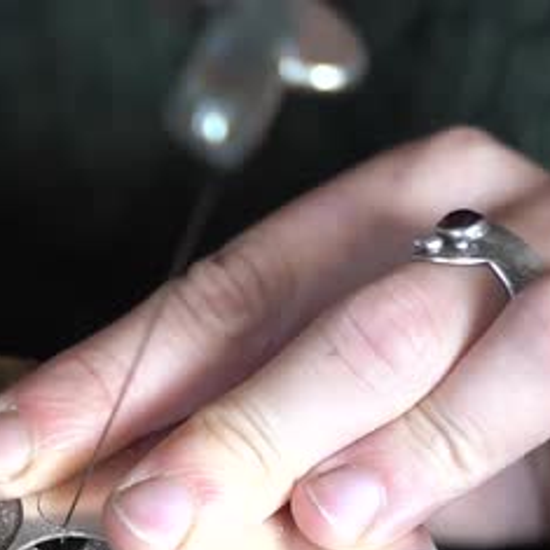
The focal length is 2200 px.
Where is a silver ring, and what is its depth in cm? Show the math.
Pixel: (480, 249)
Edge pixels: (417, 239), (541, 267)
Apparent size = sqrt((541 - 417)^2 + (267 - 239)^2) = 127 px
Actual size ≈ 1.8 cm
Depth = focal length * actual size / apparent size = 2200 * 1.8 / 127 = 31.2 cm
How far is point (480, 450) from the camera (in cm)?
30.2
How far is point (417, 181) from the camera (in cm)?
34.6
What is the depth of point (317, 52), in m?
0.283
